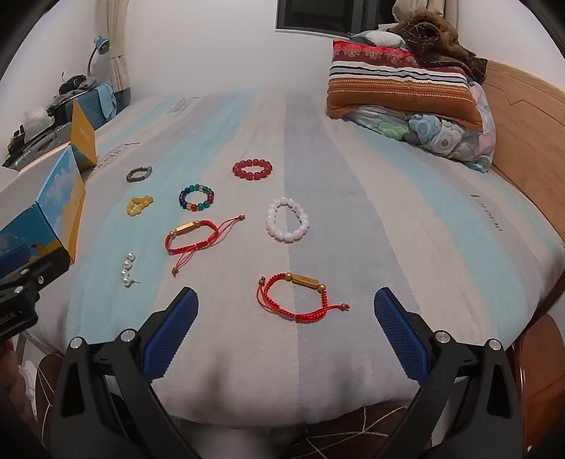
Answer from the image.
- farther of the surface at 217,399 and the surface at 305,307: The surface at 305,307.
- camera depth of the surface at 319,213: 32.1 cm.
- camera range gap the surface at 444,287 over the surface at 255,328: 4.2 cm.
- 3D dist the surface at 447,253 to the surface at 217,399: 35.8 cm.
